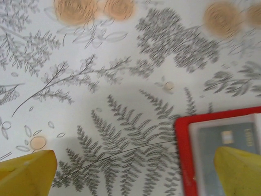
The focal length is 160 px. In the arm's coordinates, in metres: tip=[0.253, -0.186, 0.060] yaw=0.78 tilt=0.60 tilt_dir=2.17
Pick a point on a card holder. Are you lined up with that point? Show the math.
Card holder: pixel (182, 155)
Where the gripper would land, going straight down: (128, 144)
Gap right in the image: about 0.047 m
Gap up in the image: about -0.010 m
Image right, in the arm's axes = (cos(yaw), sin(yaw)) = (cos(0.78), sin(0.78)) = (0.711, 0.703)
Image up, in the arm's axes = (-sin(yaw), cos(yaw)) = (-0.703, 0.711)
Move = gap right * image right + gap up * image up = 0.047 * (0.711, 0.703) + (-0.010) * (-0.703, 0.711) = (0.040, 0.026) m
Goal = tip + move = (0.253, -0.186) + (0.040, 0.026) = (0.293, -0.160) m
Distance to move = sqrt(0.040^2 + 0.026^2) = 0.048 m
Lined up (within 0.02 m)? 0.048 >= 0.02, so no
